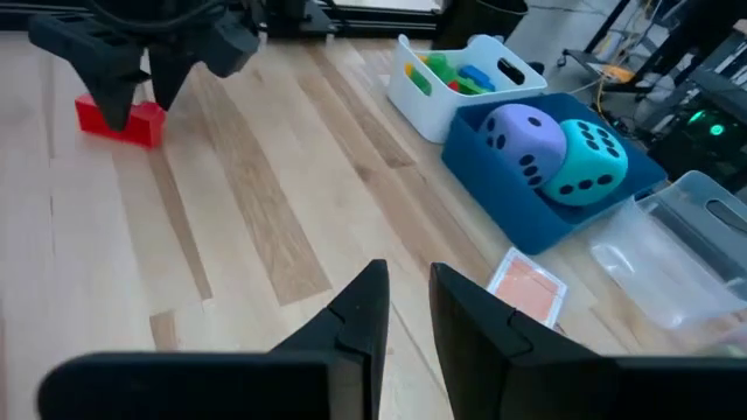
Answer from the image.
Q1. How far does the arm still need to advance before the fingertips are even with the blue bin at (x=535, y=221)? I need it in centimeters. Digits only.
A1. 26.5

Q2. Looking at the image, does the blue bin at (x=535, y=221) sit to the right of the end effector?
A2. Yes.

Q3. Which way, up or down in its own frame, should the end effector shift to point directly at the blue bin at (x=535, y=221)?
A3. down

